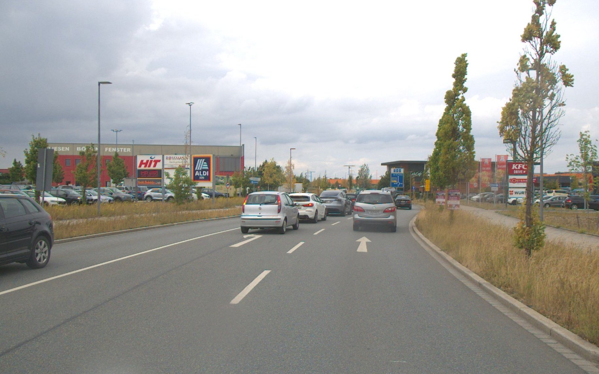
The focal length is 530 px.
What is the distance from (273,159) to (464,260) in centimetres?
5611

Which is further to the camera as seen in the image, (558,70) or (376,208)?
(376,208)

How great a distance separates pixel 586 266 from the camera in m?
9.27

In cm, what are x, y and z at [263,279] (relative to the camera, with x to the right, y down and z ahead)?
(-62, 153, 915)

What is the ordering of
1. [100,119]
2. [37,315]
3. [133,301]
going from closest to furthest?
[37,315] < [133,301] < [100,119]

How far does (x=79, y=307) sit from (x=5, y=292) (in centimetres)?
190

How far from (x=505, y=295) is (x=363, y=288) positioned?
2.13m

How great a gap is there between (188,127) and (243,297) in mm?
37874

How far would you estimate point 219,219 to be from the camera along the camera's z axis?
30444 mm

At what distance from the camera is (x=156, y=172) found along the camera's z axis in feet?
162

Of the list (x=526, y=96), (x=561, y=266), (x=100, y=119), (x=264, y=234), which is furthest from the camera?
(x=100, y=119)

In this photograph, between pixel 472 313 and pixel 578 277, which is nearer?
pixel 472 313

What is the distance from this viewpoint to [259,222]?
18.6 metres

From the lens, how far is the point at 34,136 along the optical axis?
119ft

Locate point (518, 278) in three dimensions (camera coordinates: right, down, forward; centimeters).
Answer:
(327, 130, 781)

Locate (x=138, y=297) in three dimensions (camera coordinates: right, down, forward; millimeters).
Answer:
(-2297, 1499, 7557)

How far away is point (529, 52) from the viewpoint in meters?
10.6

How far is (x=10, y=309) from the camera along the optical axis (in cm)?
678

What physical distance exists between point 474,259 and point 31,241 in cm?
872

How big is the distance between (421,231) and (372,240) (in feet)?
13.9

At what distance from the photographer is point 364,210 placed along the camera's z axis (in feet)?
66.4

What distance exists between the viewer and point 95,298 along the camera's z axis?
24.1 ft

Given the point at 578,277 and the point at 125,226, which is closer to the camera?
the point at 578,277
